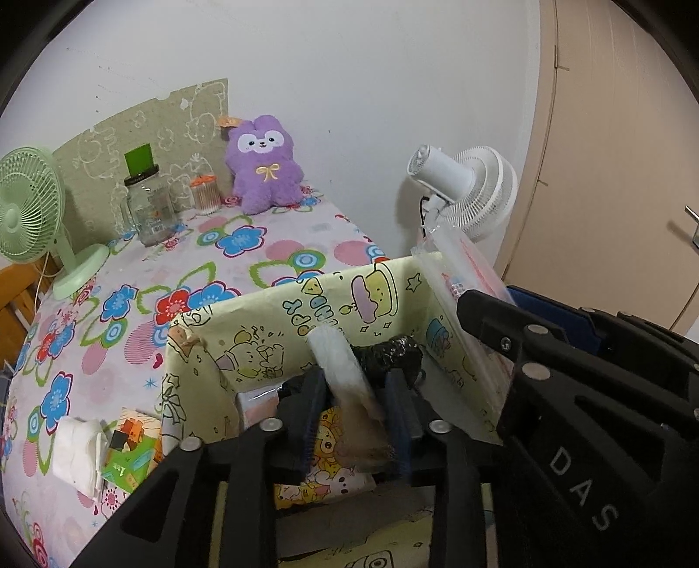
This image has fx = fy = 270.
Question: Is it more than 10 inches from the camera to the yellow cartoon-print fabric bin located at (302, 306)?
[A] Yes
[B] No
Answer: B

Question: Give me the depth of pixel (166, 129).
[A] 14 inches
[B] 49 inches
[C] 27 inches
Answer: A

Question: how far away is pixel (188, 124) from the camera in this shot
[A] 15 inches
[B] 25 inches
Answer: A

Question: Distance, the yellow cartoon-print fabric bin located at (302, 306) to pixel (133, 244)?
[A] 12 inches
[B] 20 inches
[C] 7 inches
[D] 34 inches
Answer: B

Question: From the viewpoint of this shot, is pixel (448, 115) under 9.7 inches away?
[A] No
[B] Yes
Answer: A

